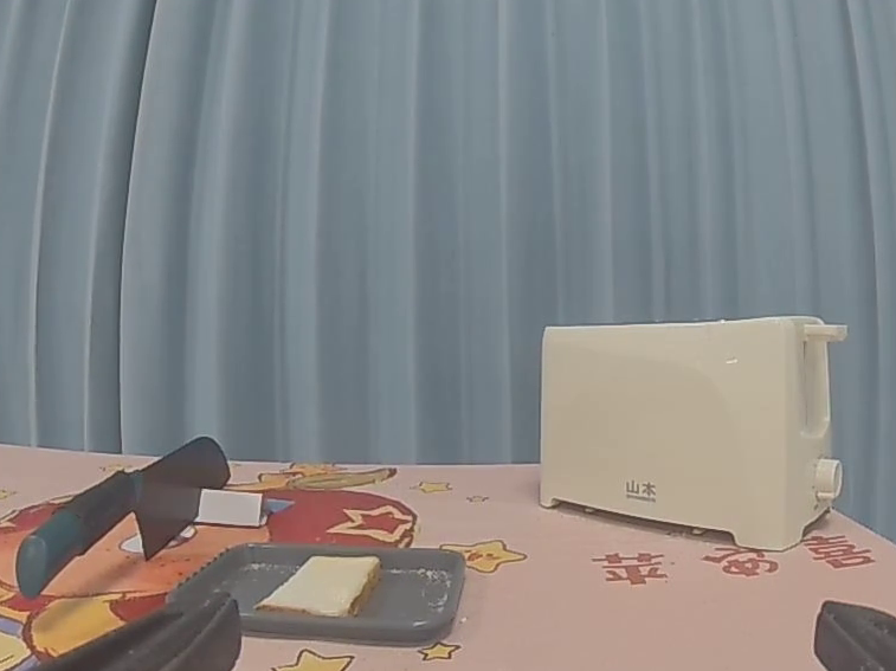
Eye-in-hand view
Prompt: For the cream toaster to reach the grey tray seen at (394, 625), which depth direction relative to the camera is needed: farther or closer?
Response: closer

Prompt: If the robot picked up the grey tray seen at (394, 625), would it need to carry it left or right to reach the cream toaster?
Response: right

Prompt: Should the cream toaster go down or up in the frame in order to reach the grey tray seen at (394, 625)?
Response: down

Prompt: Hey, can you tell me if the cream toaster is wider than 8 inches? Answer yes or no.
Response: no

